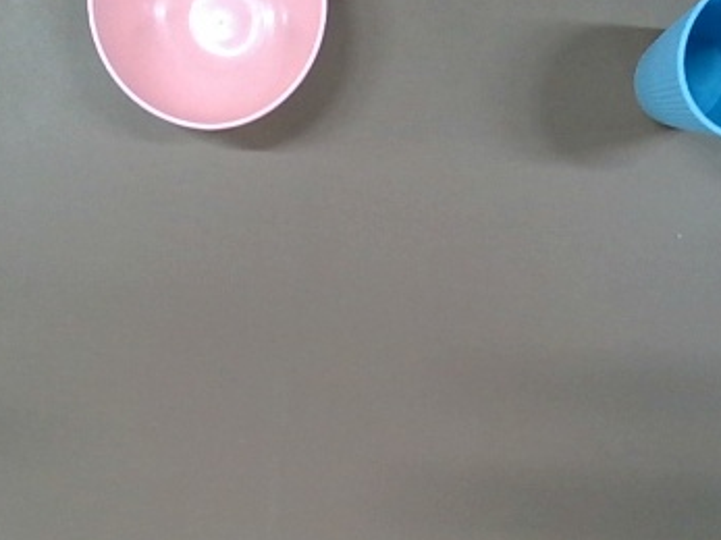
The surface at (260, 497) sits 553 millimetres from the camera.
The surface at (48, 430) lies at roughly 546 millimetres from the camera.
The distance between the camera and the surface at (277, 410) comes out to 545 millimetres.
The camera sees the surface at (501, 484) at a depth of 552 millimetres.
